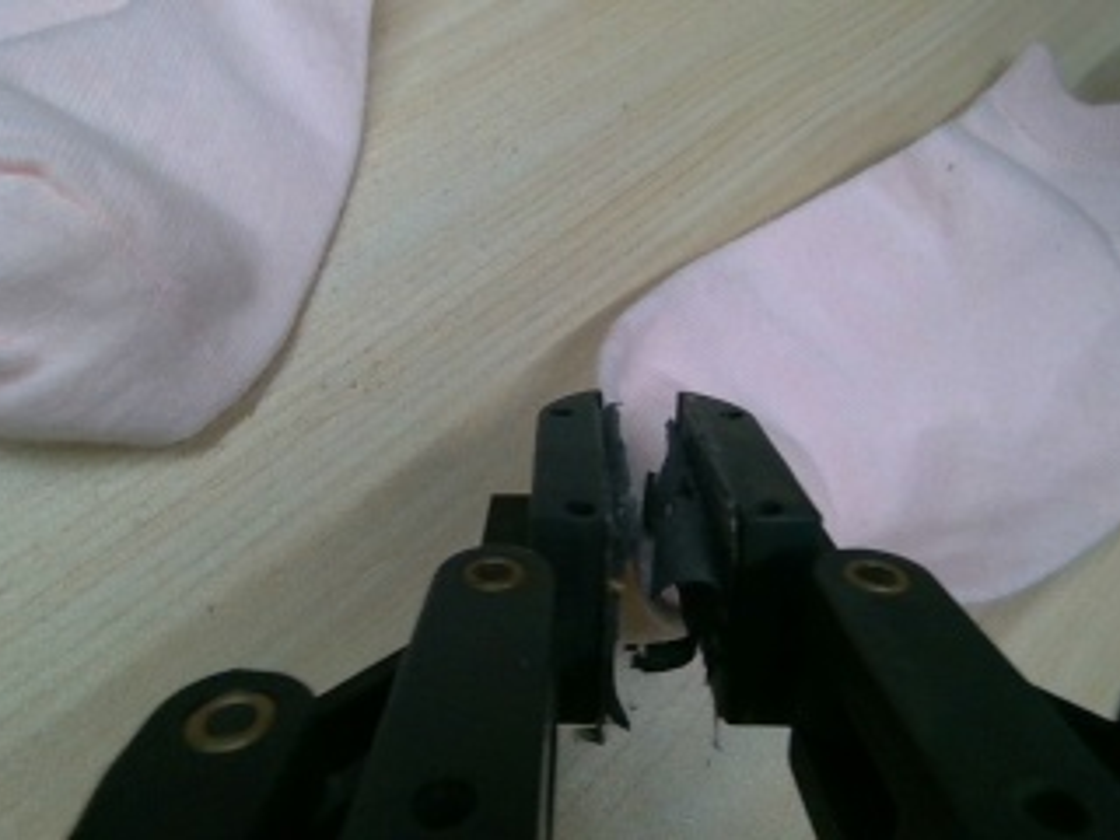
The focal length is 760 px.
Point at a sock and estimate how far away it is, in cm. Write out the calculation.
Pixel: (922, 323)
Opposite edges: (847, 182), (1080, 552)
Span in pixels = sqrt((1080 - 847)^2 + (552 - 182)^2) = 437 px
Real span: about 7.9 cm
Depth = focal length * real span / span in pixels = 760 * 7.9 / 437 = 13.7 cm
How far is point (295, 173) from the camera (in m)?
0.127
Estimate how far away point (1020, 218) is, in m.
0.146
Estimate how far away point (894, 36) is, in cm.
17.4
